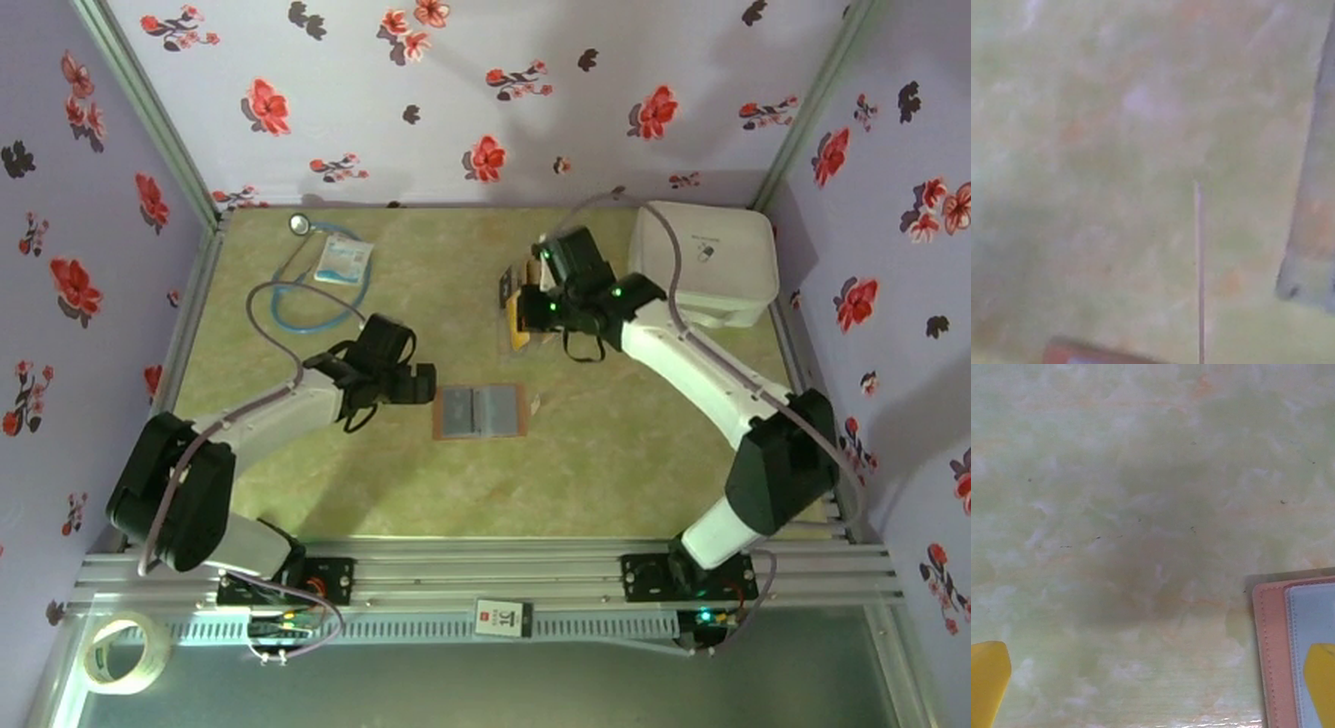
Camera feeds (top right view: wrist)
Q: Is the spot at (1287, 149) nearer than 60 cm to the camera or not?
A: yes
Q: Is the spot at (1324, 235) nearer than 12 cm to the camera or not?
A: no
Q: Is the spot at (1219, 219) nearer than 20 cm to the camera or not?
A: no
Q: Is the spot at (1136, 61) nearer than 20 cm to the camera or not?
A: no
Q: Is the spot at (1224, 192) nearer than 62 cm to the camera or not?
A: yes
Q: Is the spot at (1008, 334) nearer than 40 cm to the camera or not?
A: yes
